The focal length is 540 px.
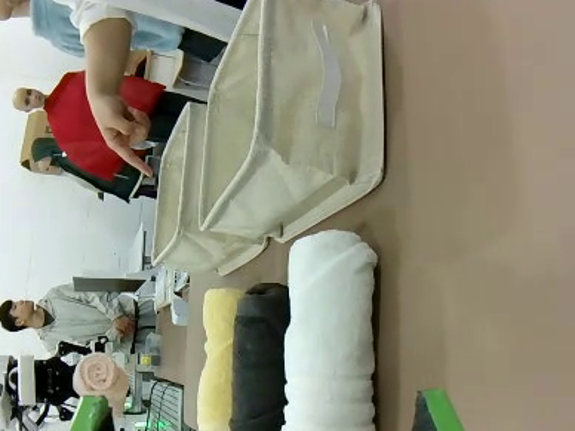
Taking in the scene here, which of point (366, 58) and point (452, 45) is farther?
point (366, 58)

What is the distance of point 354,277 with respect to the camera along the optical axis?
456mm

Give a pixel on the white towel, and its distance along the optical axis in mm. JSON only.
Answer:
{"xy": [329, 344], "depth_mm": 438}

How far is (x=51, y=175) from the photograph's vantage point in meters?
4.575

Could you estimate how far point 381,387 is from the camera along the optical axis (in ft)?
1.496

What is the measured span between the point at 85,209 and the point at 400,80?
4604mm

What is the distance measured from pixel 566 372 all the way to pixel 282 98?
32.3 cm

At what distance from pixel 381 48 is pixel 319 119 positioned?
12.3cm

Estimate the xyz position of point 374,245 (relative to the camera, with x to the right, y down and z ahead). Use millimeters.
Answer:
(82, 28, 508)

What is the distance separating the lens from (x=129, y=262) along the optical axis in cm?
475.3

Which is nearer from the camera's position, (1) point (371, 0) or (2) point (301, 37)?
(2) point (301, 37)

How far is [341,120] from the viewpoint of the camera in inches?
19.89

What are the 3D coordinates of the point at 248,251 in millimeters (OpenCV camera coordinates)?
(-61, 55, 844)

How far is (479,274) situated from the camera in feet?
1.202

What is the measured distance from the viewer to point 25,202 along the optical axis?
4400 millimetres

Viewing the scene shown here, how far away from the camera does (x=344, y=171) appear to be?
501 mm

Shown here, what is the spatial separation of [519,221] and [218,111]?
0.509m

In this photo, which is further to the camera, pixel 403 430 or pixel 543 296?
pixel 403 430
